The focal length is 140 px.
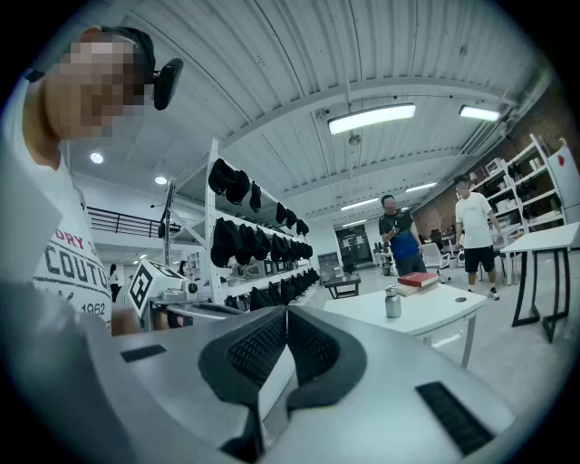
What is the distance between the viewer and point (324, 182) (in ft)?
9.555

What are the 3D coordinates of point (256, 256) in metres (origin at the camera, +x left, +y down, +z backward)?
(0.242, 0.142, -0.948)

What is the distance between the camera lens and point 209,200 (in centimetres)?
63.3

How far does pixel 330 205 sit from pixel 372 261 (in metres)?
3.008

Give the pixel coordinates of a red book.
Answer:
(418, 280)

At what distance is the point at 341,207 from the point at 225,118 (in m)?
3.873

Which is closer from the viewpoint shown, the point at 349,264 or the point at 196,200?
the point at 196,200

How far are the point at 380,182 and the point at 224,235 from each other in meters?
4.421

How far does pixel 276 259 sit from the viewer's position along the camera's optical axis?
3.769 ft

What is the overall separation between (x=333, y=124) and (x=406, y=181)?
3.971m

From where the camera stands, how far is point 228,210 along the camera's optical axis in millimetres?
1482

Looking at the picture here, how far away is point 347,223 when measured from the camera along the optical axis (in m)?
5.173

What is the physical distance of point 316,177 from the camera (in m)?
2.900

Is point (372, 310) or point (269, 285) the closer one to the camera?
point (372, 310)

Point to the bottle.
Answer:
(392, 302)

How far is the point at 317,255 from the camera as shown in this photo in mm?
5437

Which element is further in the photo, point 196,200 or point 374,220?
point 374,220

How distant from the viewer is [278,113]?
1236mm

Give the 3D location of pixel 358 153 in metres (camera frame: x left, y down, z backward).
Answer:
(-1.330, -1.626, -2.256)
